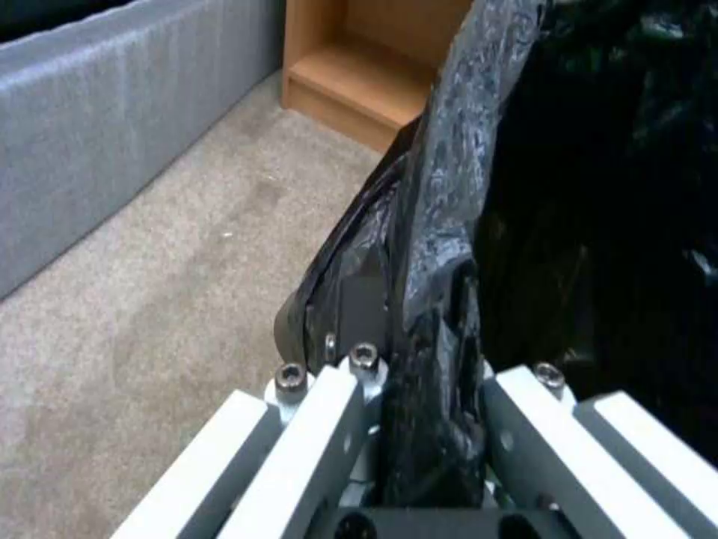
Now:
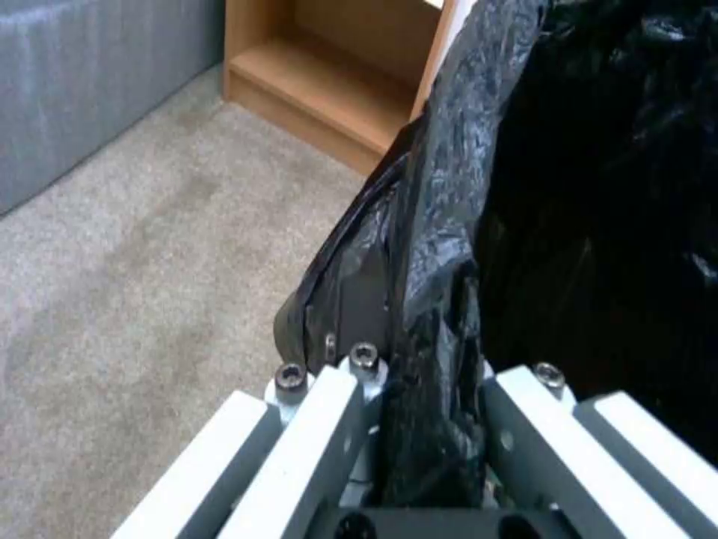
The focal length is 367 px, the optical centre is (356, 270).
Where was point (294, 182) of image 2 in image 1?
[355, 183]
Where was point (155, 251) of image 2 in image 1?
[232, 254]
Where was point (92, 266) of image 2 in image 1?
[177, 270]
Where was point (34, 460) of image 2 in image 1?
[142, 451]
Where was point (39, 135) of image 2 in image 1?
[128, 149]
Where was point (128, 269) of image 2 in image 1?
[208, 272]
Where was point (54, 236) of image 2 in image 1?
[142, 244]
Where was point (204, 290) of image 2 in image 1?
[279, 291]
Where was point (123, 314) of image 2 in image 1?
[207, 315]
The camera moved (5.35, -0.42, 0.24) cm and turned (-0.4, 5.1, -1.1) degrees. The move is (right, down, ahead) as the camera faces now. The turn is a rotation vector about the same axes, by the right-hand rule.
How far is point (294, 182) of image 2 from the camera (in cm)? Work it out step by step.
Same point in image 1: (355, 183)
Lens distortion: small, but non-square pixels can throw off triangulation
Depth by eye: about 66.7 cm
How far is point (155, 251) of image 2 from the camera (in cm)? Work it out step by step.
Same point in image 1: (232, 254)
Lens distortion: small
With the camera's turn undone = (232, 254) rotated by (0.4, -5.1, 1.1) degrees = (195, 248)
Parallax in x = 195 - 155 = 40 px
Pixels from centre = 195 - 356 = -161 px
Depth = (focal length * move right - pixels from centre * move ahead) / parallax = (367 * 5.35 - (-161) * 0.24) / 40 = (1963.45 - (-38.64)) / 40 = 2002.09 / 40 = 50.1 cm
